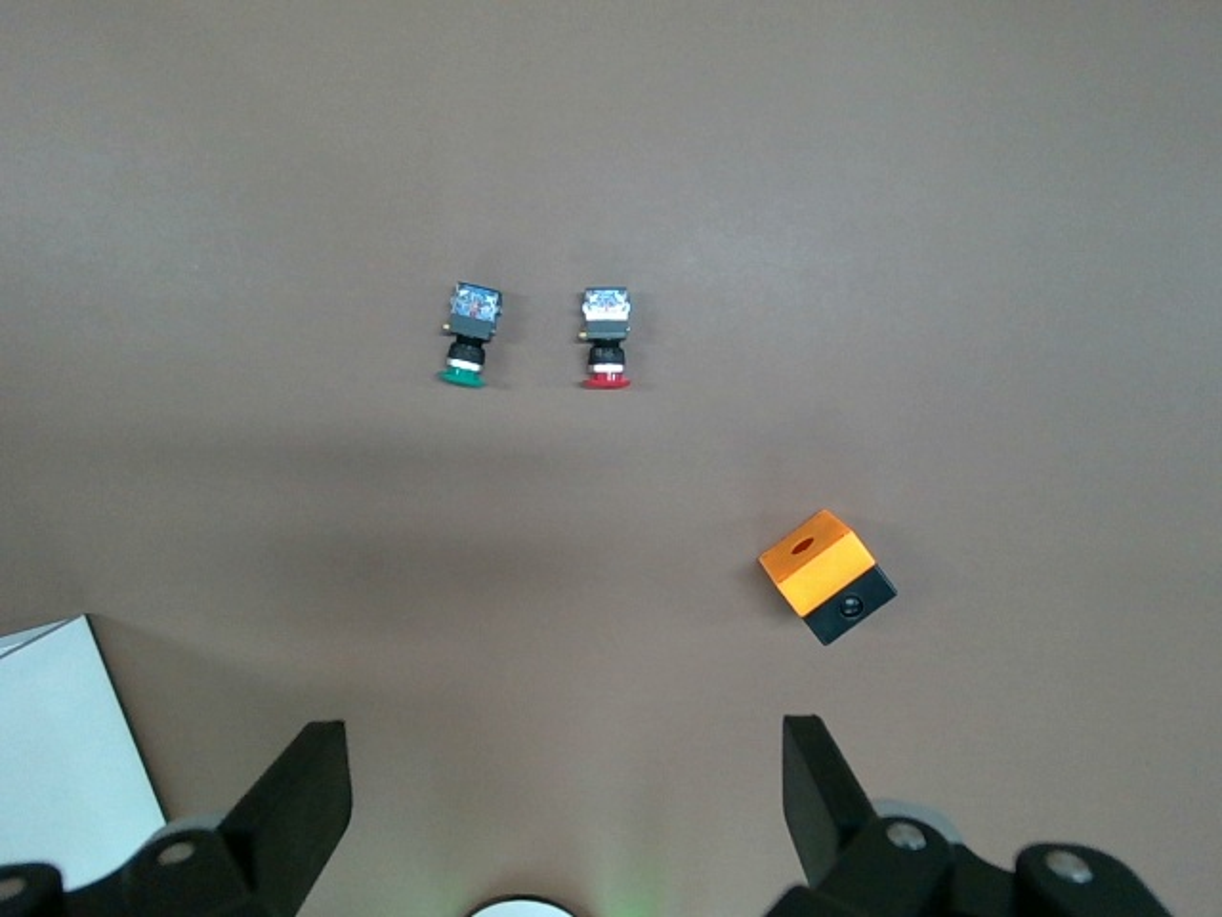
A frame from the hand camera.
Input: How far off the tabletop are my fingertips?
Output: 0.465m.
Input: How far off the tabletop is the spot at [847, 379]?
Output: 0.000m.
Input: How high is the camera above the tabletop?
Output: 0.615m.
